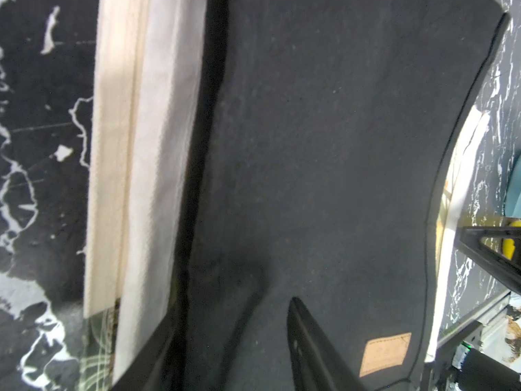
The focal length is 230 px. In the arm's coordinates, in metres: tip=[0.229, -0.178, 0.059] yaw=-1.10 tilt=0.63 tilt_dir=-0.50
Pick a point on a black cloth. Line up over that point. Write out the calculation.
Black cloth: pixel (358, 62)
Spot straight below the gripper: (199, 262)
Error right in the image ≈ 0.061 m
Error up in the image ≈ 0.099 m
Image right, in the arm's axes = (cos(yaw), sin(yaw)) = (cos(-1.10), sin(-1.10)) = (0.454, -0.891)
Image up, in the arm's axes = (-sin(yaw), cos(yaw)) = (0.891, 0.454)
Move = error right × image right + error up × image up = 0.061 × (0.454, -0.891) + 0.099 × (0.891, 0.454) = (0.116, -0.009) m
Goal = tip + move = (0.229, -0.178) + (0.116, -0.009) = (0.345, -0.187) m
Distance to move = √(0.116² + (-0.009)²) = 0.116 m
Lined up to begin with (within 0.02 m)? 0.116 ≥ 0.02, so no
